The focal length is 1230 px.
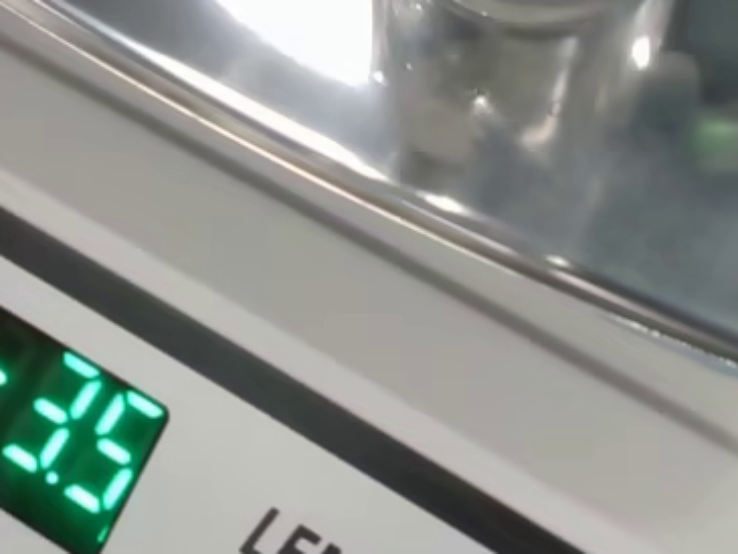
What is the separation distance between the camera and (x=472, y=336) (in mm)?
172

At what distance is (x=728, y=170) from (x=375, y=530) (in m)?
0.068

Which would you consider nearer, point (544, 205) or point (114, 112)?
point (544, 205)

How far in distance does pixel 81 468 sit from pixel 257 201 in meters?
0.046

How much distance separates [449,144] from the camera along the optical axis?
17.0 cm

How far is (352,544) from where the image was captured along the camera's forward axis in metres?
0.169

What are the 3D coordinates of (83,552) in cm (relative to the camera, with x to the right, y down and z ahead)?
(-4.1, 4.0, 18.0)

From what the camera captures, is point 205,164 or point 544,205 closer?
point 544,205

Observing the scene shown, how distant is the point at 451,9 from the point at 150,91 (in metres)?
0.045

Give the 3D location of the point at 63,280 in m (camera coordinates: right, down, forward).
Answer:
(-0.045, 0.000, 0.184)

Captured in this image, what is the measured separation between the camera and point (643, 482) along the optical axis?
6.40 inches

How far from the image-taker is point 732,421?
166 mm

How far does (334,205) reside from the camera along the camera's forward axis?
7.15 inches

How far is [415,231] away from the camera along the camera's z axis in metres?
0.164

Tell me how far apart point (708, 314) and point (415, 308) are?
4.1 centimetres

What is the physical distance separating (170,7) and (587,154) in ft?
0.211

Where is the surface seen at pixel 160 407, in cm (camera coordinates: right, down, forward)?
(-3.0, 1.9, 17.8)

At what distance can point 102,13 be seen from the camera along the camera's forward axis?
18.0 cm

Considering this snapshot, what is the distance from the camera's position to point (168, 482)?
17.7cm

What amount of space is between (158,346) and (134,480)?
0.019 m
